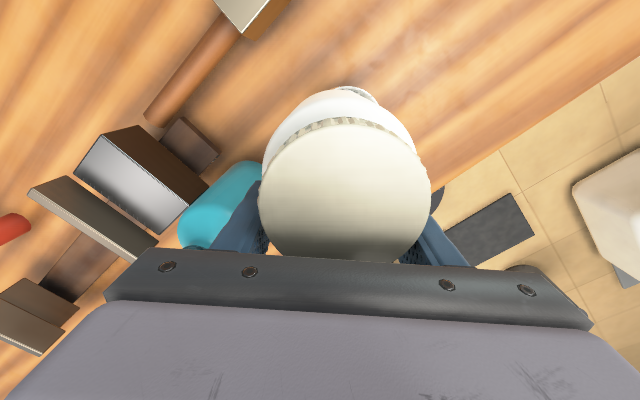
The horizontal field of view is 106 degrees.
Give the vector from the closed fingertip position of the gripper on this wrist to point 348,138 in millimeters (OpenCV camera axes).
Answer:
(0, -2, -124)

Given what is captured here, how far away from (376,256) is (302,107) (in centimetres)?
7.4

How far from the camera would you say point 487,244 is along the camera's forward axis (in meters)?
1.422

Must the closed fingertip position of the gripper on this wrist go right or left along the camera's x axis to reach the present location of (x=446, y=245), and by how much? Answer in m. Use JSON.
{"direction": "right", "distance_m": 0.047}

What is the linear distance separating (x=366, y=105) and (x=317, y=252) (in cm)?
6.7

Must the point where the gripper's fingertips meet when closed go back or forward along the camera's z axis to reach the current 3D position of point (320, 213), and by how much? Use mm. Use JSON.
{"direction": "back", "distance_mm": 111}

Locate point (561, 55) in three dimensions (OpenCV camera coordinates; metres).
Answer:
(0.269, -0.161, 0.272)

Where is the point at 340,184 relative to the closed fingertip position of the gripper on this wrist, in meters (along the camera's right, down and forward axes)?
(-0.002, 0.013, -0.116)

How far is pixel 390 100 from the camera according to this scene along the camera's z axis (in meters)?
0.296

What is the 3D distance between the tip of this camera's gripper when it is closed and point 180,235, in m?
0.144

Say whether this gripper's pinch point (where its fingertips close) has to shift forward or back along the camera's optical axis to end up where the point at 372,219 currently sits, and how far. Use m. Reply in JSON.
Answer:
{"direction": "back", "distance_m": 0.110}

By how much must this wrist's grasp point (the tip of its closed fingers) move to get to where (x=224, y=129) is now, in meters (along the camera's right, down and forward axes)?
(-0.133, -0.072, 0.107)

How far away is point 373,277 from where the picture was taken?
0.241 feet

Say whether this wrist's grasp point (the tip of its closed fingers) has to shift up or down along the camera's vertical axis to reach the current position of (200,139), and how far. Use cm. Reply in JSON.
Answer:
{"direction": "up", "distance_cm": 5.5}

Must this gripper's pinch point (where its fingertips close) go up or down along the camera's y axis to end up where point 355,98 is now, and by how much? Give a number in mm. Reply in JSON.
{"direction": "up", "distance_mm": 26}

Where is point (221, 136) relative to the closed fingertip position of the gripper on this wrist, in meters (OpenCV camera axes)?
(-0.138, -0.064, 0.112)

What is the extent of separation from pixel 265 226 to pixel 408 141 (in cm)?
7.4

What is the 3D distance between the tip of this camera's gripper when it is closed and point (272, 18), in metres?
0.174

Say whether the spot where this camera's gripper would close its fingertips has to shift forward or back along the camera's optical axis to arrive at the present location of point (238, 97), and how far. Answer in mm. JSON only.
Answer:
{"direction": "forward", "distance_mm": 90}

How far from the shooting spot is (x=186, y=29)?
0.876 ft
